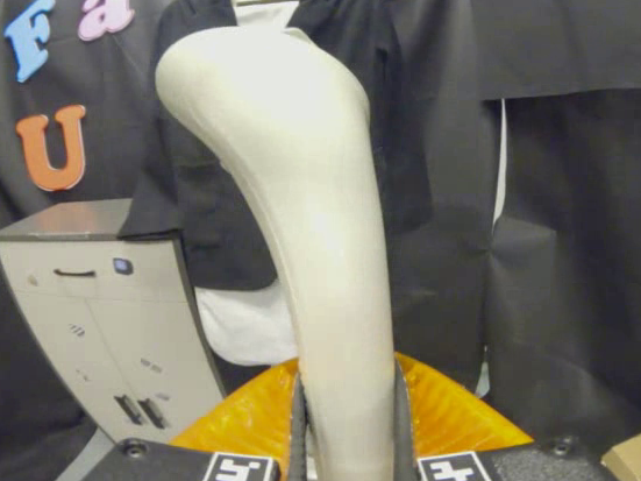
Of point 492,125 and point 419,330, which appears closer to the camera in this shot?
point 492,125

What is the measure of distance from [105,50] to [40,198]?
62.3 cm

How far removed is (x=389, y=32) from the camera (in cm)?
55.8

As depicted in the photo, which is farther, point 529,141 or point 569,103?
point 529,141

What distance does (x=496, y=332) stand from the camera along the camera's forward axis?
1180 millimetres

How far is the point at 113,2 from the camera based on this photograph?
824 millimetres

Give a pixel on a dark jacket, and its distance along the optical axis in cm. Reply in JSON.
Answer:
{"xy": [374, 83], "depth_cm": 56.3}

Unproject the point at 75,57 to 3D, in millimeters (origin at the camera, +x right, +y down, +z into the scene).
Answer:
(-838, -650, 883)

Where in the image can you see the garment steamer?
(300, 226)

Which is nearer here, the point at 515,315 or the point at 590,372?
the point at 590,372

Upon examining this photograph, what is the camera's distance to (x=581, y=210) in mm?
734

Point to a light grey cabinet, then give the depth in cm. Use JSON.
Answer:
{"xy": [113, 330], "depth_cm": 71.7}

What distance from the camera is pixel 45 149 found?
3.247 feet

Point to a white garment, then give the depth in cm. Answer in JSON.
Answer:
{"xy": [243, 325], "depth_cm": 63.0}

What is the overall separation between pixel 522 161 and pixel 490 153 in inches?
4.62

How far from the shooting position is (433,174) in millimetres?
1078

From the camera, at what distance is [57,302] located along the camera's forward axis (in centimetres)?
69.3

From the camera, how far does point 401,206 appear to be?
26.53 inches

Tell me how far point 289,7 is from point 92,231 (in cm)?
60.8

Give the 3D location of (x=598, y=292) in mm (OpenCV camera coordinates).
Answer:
(658, 164, 710)

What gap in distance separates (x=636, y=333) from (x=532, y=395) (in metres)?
0.53
